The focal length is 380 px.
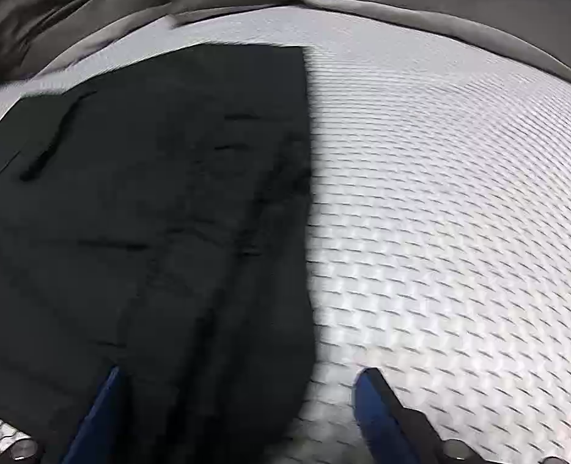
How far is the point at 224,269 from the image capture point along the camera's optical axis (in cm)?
14.7

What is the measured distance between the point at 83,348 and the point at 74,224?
72mm

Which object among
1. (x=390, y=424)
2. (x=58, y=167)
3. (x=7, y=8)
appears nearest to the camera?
(x=390, y=424)

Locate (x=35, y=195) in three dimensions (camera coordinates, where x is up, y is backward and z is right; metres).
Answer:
(0.026, -0.190, -0.147)

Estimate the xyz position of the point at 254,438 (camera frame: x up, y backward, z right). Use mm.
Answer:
(-70, -115, -9)

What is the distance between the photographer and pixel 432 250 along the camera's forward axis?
0.18m

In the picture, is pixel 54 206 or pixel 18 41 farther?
pixel 18 41

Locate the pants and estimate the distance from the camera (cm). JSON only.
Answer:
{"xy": [133, 225], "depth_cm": 16.8}

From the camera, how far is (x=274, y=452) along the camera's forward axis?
0.382 feet

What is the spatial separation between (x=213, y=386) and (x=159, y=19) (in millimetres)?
662

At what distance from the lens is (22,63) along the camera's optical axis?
0.52 m

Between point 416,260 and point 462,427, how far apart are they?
8.2cm

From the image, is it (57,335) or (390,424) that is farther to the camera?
(57,335)

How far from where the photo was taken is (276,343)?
135mm

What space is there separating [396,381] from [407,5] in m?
0.47

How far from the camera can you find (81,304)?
5.64 inches

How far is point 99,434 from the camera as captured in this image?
0.262 ft

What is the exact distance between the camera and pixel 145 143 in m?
0.21
